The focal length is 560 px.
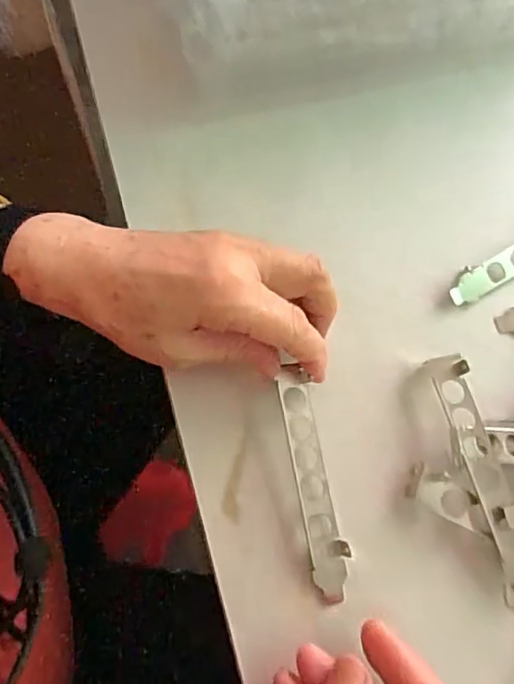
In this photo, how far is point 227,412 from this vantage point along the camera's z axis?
333 mm

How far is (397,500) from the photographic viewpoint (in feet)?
1.064

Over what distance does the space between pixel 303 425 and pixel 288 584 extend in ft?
0.258

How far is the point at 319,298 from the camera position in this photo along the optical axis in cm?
30.8

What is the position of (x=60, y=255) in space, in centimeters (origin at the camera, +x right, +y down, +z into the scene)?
(-10.1, -4.6, 27.5)

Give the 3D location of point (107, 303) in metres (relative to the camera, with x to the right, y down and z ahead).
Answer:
(-0.074, -0.021, 0.268)

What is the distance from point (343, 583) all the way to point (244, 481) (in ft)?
0.227

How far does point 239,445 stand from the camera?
32.9cm

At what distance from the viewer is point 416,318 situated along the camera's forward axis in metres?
0.354

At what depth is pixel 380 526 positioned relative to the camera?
12.60 inches

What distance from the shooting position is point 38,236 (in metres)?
0.279

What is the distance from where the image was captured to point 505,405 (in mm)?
345

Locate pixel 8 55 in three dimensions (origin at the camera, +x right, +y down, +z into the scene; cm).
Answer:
(-33.5, -38.7, 67.5)

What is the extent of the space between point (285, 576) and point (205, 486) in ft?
0.196

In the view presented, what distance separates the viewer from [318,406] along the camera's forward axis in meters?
0.335

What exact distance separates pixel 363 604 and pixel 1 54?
2.435 ft
